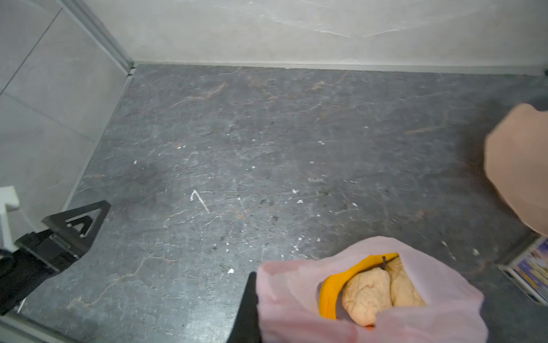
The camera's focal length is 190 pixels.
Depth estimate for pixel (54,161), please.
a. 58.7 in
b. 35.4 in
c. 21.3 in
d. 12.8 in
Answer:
c
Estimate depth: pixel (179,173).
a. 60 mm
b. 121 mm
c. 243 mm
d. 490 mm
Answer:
d
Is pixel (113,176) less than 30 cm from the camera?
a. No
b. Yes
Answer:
a
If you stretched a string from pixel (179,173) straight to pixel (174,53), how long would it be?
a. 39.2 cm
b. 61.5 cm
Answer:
a
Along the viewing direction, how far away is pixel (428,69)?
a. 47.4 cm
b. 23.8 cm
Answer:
a
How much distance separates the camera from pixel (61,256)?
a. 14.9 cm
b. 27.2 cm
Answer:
b
